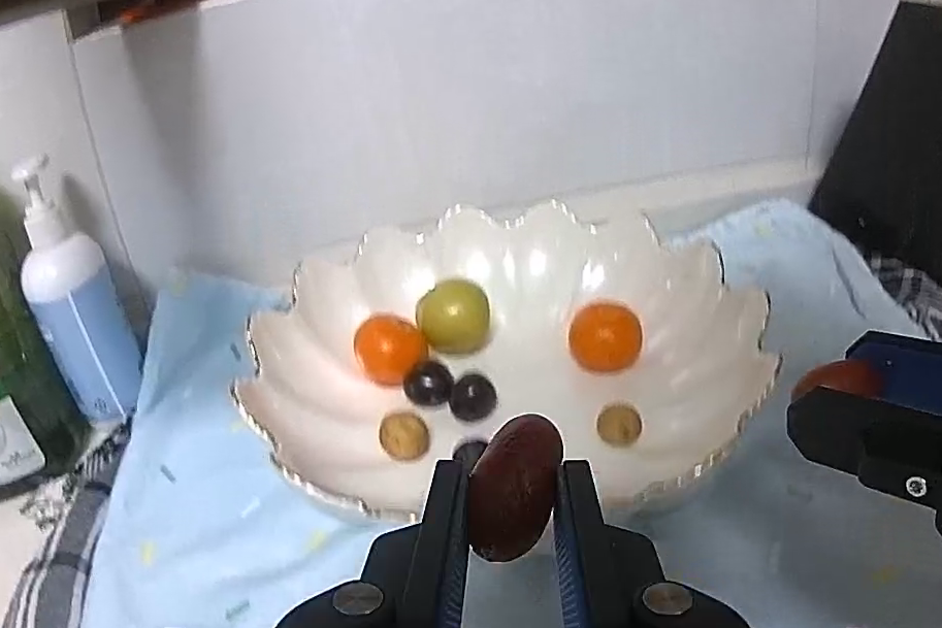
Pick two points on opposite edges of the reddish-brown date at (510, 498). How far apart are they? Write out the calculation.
Real size ~ 3.0 cm
Opposite edges: (502, 562), (522, 416)
Size in the image = sqrt((522 - 502)**2 + (562 - 416)**2) = 147 px
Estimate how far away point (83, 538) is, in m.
0.274
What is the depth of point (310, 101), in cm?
38.1
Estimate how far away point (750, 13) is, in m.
0.457
